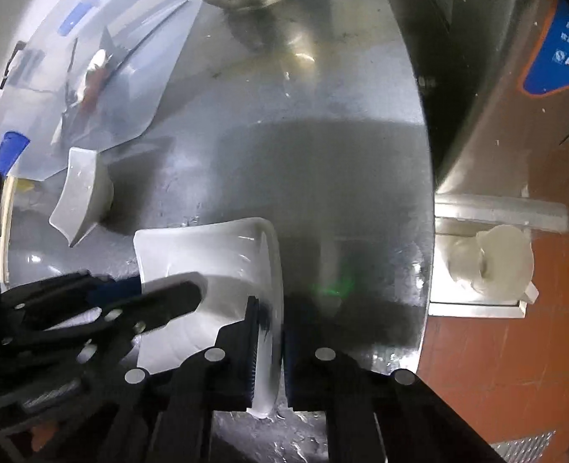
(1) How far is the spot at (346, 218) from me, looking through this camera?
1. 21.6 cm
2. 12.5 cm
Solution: 2.
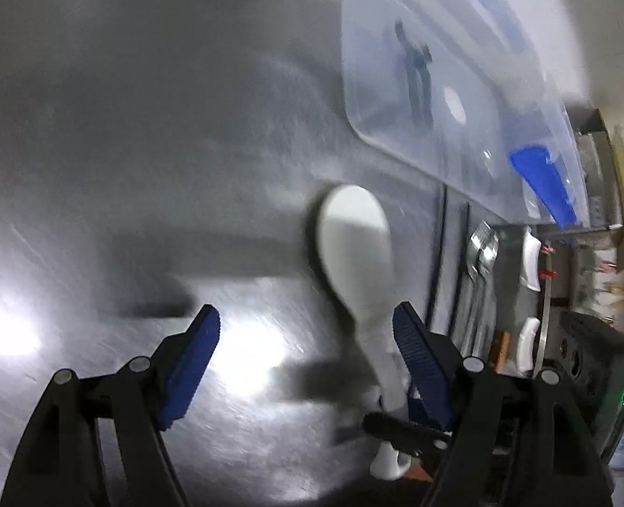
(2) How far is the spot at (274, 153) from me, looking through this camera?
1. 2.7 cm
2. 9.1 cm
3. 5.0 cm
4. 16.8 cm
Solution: 4.
